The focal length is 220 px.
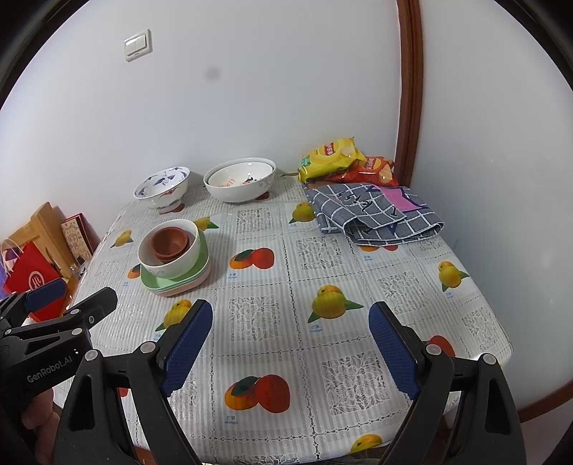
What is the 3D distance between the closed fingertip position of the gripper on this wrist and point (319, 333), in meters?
0.187

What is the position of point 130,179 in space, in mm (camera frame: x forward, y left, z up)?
(590, 555, 225)

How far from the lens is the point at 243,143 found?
60.1 cm

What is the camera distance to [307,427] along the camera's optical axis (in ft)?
0.636

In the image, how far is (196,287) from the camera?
0.358 metres

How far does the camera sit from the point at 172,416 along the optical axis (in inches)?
1.80

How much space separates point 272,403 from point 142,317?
26.2 cm

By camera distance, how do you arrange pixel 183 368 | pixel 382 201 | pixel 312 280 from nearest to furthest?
pixel 183 368, pixel 312 280, pixel 382 201

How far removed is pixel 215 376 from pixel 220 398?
32 millimetres

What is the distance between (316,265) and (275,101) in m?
0.475

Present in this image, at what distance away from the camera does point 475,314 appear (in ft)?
0.881

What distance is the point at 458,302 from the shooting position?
0.966 ft

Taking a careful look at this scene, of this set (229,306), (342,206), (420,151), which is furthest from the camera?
(420,151)

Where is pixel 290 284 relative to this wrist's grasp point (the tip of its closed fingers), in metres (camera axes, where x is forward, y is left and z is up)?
(0.230, 0.002, -0.030)

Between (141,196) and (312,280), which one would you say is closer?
(312,280)

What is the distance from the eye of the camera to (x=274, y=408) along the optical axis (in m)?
0.214

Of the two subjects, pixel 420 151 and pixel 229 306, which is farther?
pixel 420 151

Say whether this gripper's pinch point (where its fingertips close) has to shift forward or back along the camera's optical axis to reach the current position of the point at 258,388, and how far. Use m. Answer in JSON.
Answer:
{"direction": "forward", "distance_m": 0.105}

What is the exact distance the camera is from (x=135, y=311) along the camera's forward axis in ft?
1.039

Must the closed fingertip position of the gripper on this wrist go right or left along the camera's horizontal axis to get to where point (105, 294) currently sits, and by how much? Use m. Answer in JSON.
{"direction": "left", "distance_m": 0.134}

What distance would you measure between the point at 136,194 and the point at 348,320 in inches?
24.18

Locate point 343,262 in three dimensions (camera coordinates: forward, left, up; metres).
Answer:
(0.388, -0.094, -0.033)

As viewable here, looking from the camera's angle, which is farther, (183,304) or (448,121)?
(448,121)

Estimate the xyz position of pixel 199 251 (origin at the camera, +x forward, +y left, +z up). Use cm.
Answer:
(35.7, 15.7, -1.2)

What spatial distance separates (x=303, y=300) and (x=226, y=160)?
0.502 metres

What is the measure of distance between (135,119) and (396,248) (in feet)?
2.612

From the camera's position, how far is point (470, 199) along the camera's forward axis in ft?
1.386
